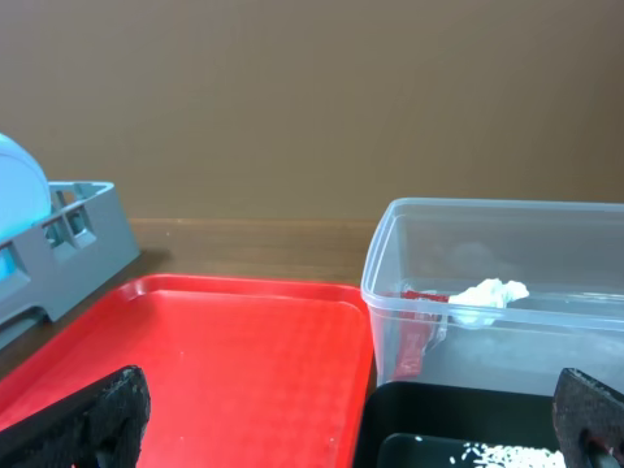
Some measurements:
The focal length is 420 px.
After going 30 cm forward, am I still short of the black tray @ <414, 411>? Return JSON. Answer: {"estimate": false}
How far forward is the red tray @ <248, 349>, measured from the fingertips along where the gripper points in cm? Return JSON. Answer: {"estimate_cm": 23.7}
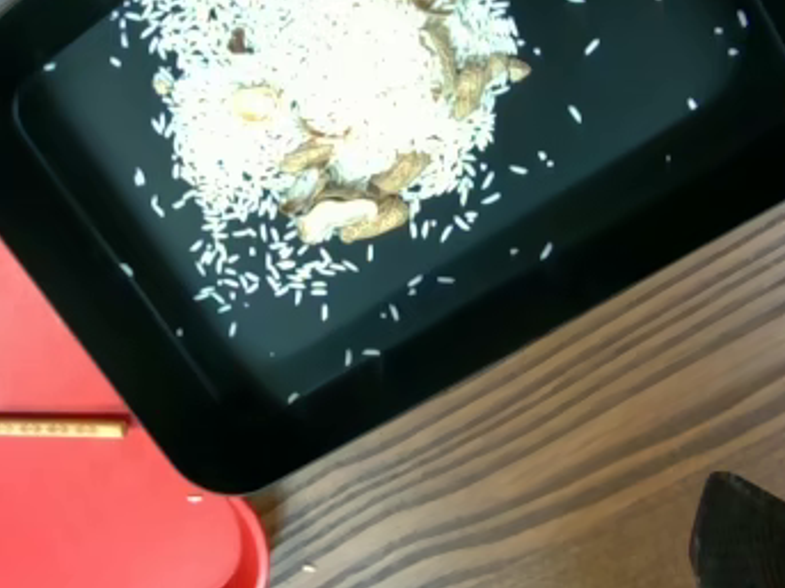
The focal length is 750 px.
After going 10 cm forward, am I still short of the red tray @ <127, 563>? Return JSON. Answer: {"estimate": true}
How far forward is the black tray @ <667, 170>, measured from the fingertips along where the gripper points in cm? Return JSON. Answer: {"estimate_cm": 17.9}
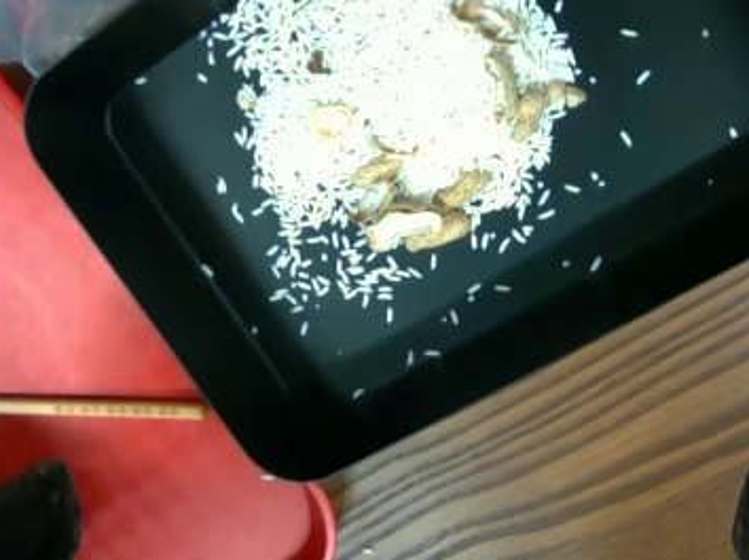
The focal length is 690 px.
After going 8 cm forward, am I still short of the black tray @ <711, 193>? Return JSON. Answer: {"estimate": true}
